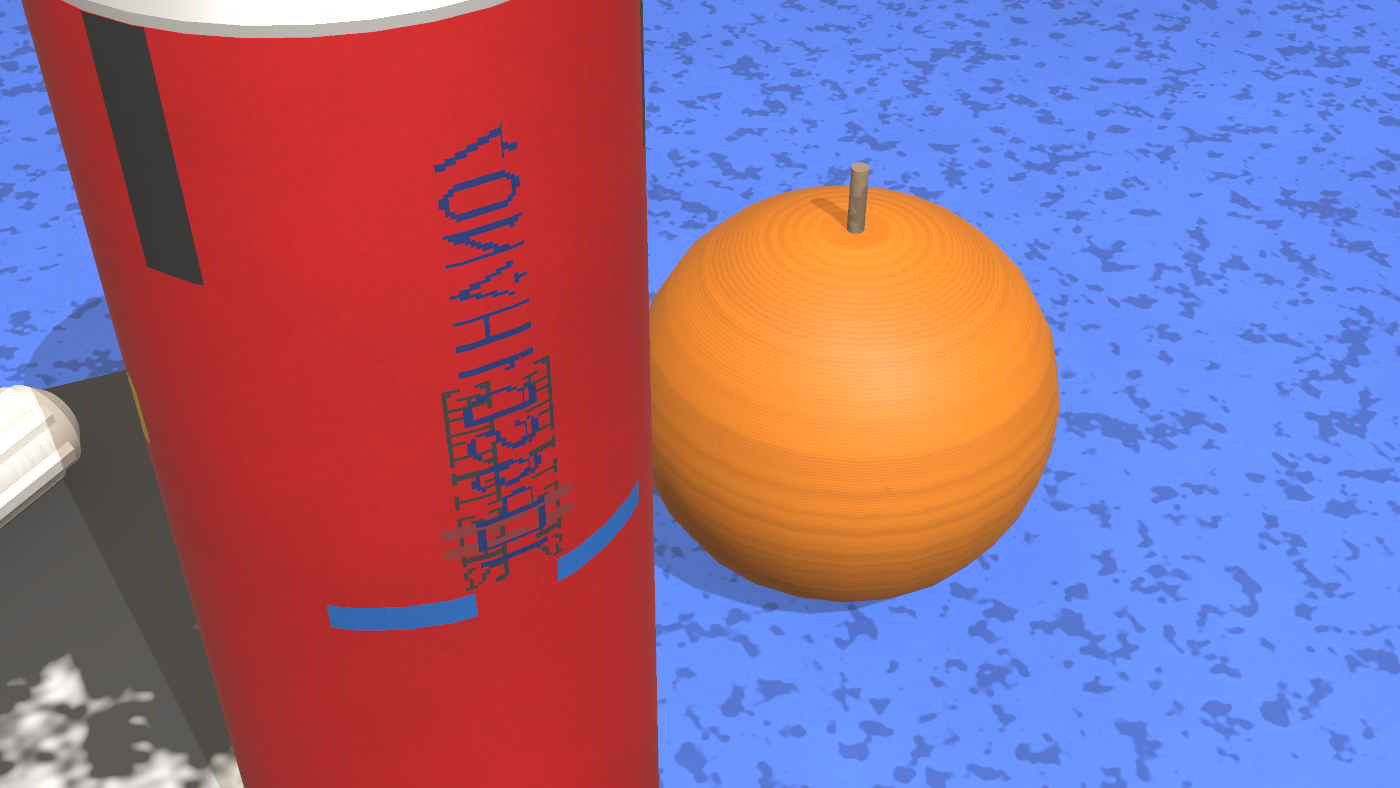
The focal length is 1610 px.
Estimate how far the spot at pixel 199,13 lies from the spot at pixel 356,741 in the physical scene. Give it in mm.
Straight line: 82 millimeters.

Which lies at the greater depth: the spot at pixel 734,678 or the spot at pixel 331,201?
The spot at pixel 734,678.

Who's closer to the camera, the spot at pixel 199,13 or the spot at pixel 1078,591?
The spot at pixel 199,13 sits closer.

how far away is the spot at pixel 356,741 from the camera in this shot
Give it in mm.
It's roughly 169 millimeters from the lens.

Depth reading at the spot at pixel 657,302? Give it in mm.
Maybe 241 millimeters.

